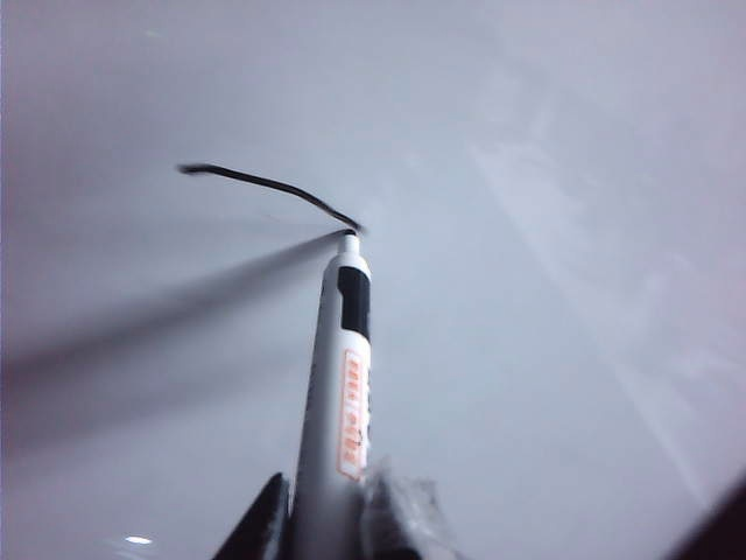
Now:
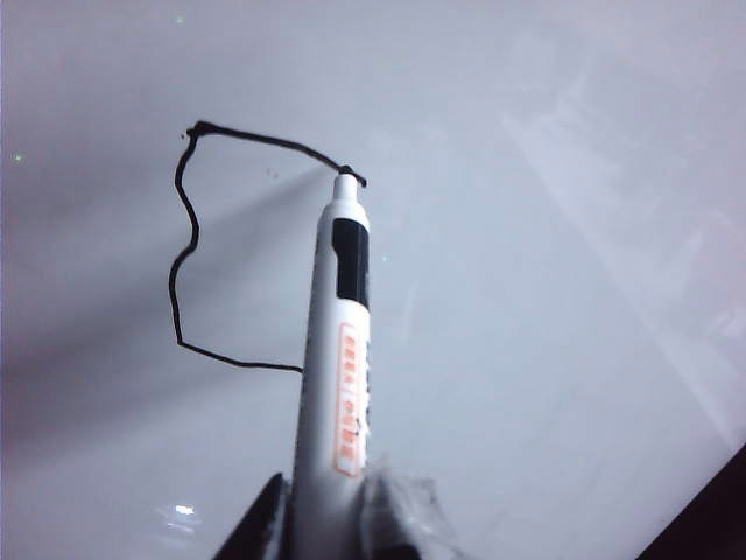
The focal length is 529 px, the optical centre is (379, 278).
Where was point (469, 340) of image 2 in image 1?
[454, 387]
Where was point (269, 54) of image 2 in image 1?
[278, 95]
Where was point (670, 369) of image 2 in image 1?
[647, 425]
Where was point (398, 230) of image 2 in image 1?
[392, 275]
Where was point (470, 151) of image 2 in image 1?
[469, 204]
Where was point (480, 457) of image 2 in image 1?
[456, 505]
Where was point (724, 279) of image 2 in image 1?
[703, 342]
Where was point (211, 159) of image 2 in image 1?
[209, 189]
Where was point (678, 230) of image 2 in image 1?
[664, 293]
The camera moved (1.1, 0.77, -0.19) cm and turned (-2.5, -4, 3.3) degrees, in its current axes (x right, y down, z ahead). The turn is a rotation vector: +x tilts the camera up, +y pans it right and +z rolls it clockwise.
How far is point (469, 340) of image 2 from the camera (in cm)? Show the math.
Same point in image 1: (454, 387)
Lens distortion: small
Corrected for the turn = (454, 387) rotated by (2.5, 4, -3.3) degrees = (497, 359)
Disparity in x = 497 - 469 = 28 px
Pixels from centre = 497 - 379 = 118 px
Depth = (focal length * move right - pixels from centre * move ahead) / disparity = (529 * 1.1 - 118 * (-0.19)) / 28 = (581.9 - (-22.42)) / 28 = 604.32 / 28 = 21.6 cm
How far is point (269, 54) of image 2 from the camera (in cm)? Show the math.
Same point in image 1: (278, 95)
Lens distortion: small
Corrected for the turn = (278, 95) rotated by (2.5, 4, -3.3) degrees = (303, 76)
Disparity in x = 303 - 269 = 34 px
Pixels from centre = 303 - 379 = -76 px
Depth = (focal length * move right - pixels from centre * move ahead) / disparity = (529 * 1.1 - (-76) * (-0.19)) / 34 = (581.9 - 14.44) / 34 = 567.46 / 34 = 16.7 cm
